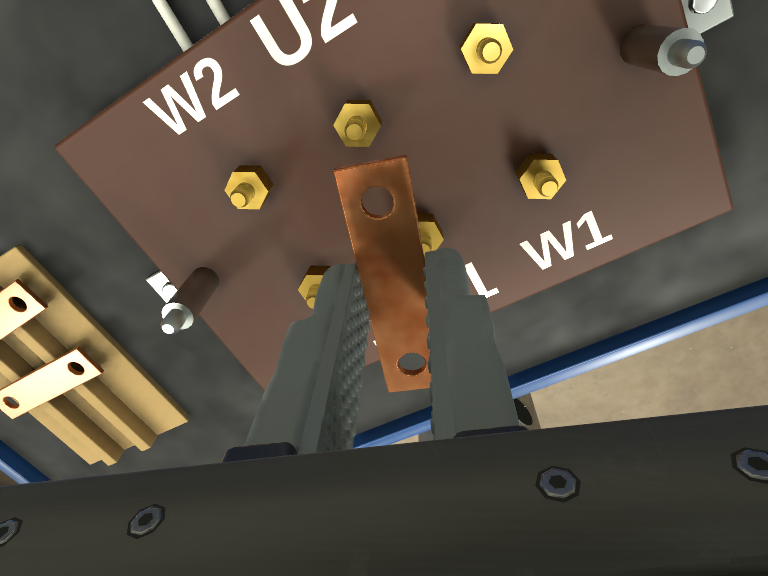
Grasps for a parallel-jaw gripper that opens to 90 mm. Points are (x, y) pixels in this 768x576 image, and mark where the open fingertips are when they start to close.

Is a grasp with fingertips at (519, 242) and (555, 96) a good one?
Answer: Yes

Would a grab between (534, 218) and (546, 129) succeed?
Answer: Yes

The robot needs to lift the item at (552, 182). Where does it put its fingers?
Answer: [[500, 205], [583, 144]]

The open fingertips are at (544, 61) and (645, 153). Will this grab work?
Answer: No

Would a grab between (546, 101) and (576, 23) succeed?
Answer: No

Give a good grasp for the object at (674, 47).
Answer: [[633, 86], [668, 4]]

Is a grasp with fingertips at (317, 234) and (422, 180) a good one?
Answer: No

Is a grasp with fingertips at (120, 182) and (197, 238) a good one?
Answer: No

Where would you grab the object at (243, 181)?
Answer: [[214, 151], [286, 215]]

